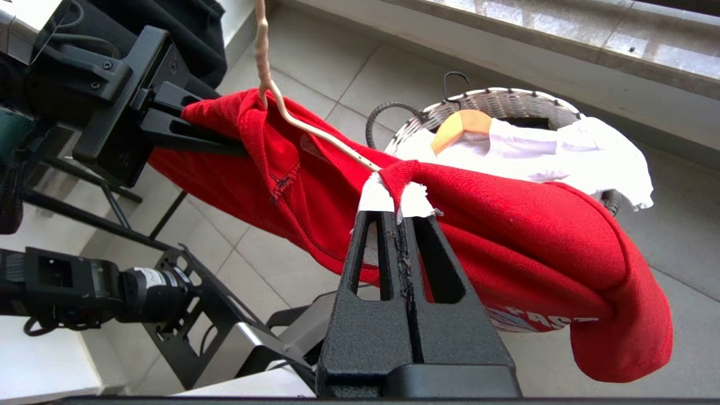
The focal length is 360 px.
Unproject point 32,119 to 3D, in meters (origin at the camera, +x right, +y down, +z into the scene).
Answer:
(-0.231, -0.058, 0.253)

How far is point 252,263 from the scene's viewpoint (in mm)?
1197

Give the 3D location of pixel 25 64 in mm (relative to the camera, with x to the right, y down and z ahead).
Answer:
(-213, -87, 229)

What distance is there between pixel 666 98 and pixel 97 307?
1.007 m

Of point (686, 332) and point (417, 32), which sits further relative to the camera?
point (417, 32)

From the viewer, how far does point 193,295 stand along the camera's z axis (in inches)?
24.36

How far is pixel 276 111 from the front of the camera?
0.686 ft

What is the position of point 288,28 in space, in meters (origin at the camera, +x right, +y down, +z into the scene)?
(-0.296, -0.707, 1.473)

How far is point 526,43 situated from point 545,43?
0.051 metres

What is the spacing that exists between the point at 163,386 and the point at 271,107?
4.417ft

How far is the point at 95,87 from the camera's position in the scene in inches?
9.10

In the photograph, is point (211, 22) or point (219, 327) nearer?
point (219, 327)

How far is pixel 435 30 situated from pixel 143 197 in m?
1.342

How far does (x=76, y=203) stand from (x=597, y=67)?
1.713 m

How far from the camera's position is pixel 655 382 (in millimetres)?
693

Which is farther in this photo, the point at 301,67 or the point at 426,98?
the point at 301,67

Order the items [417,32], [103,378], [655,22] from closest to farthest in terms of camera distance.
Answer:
[655,22] → [417,32] → [103,378]

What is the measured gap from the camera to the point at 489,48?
0.868 metres

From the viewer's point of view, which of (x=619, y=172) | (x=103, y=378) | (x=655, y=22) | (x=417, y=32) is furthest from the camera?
(x=103, y=378)

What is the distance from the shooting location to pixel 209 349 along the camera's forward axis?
22.53 inches

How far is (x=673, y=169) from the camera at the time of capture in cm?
78.2

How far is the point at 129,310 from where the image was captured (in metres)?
0.550

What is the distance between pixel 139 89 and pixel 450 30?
0.826 m
